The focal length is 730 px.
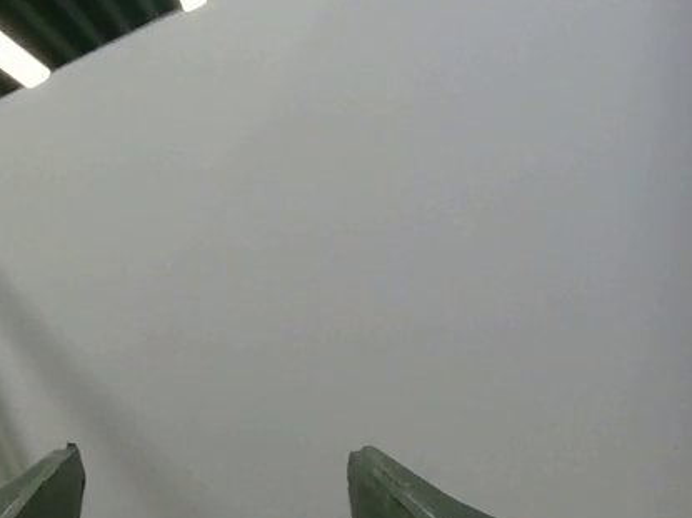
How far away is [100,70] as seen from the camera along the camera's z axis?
2.553 ft

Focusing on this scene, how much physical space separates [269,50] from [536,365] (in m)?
0.436

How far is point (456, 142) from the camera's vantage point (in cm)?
78.7

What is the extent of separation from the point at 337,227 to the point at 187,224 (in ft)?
0.537

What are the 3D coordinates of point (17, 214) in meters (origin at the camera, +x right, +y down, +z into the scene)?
(-0.375, -0.052, 0.780)

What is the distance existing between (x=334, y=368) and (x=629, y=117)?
1.295 ft

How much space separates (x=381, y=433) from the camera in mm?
791

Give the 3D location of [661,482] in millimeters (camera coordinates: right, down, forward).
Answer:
(320, 232, 798)

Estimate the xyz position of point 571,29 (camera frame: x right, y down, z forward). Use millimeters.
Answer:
(223, -233, 787)

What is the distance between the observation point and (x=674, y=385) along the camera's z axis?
2.610 ft

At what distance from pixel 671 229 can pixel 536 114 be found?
0.178 metres

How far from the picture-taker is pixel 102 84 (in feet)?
2.556

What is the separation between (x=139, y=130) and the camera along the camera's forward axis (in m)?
0.781

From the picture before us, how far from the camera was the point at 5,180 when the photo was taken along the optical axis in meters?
0.779

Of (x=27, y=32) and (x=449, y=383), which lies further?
(x=27, y=32)

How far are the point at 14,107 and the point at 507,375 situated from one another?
61.7 centimetres

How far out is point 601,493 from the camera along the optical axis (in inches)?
31.37

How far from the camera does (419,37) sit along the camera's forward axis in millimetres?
784

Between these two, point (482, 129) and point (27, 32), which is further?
point (27, 32)

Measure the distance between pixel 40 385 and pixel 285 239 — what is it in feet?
1.081
